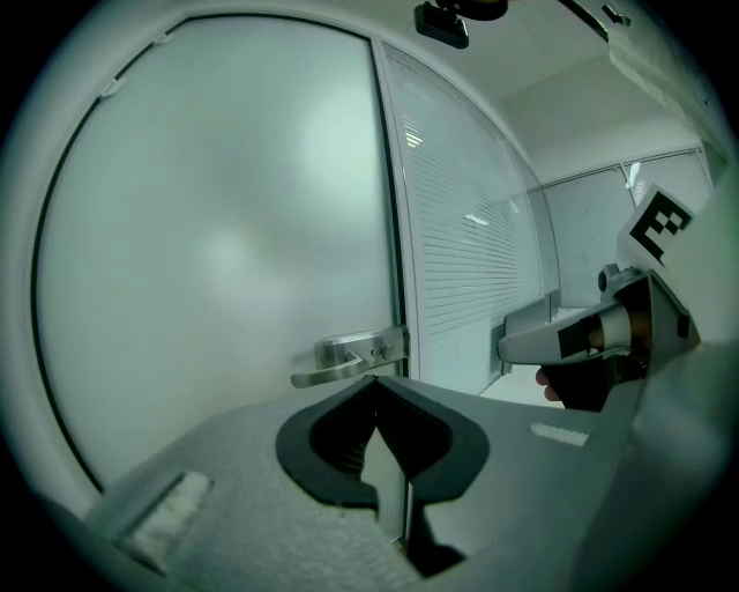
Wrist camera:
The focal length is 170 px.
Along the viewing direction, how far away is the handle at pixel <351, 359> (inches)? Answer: 11.4 in
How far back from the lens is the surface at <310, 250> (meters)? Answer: 0.286 m
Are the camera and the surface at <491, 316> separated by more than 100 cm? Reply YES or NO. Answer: NO
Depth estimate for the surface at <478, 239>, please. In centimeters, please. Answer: 54.0 cm
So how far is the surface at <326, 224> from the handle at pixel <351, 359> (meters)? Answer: 0.244 m
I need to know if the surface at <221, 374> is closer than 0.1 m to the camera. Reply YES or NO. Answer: NO
